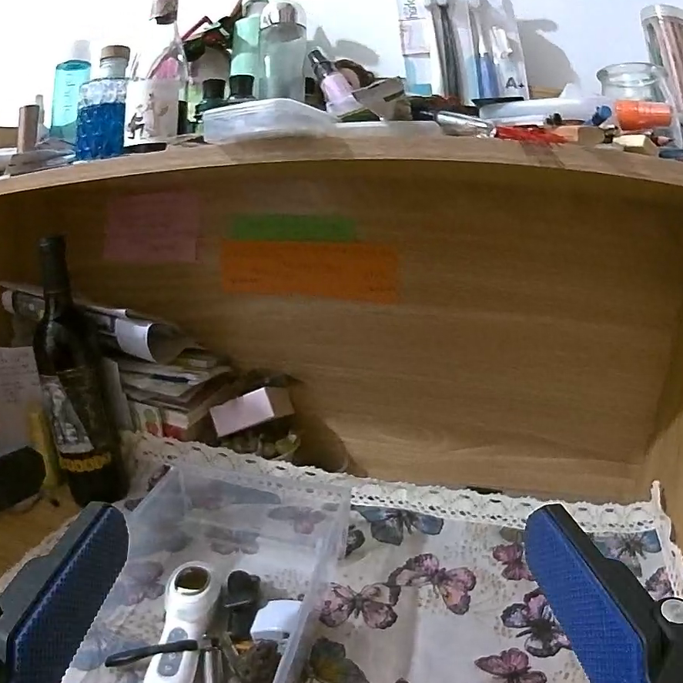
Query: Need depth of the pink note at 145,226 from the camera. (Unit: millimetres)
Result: 550 mm
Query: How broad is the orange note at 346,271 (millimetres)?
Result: 58 mm
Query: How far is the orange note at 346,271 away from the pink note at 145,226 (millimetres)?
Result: 265 mm
